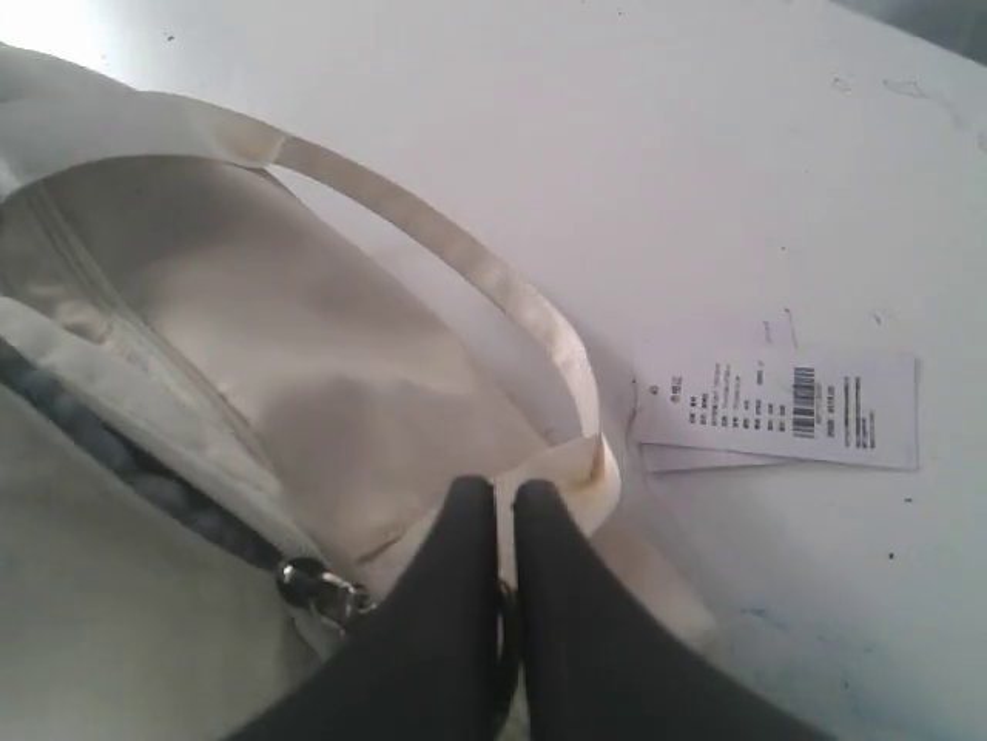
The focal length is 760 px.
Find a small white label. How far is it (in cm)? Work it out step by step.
Position in the image: (841, 408)
Edges: (775, 455), (779, 351)
Size in the image = sqrt((779 - 775)**2 + (455 - 351)**2) = 104 px
Real size ~ 4.4 cm
Distance = focal length * real size / size in the image = 760 * 4.4 / 104 = 32.2 cm
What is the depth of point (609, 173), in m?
0.376
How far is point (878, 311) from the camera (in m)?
0.320
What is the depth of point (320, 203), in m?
0.413
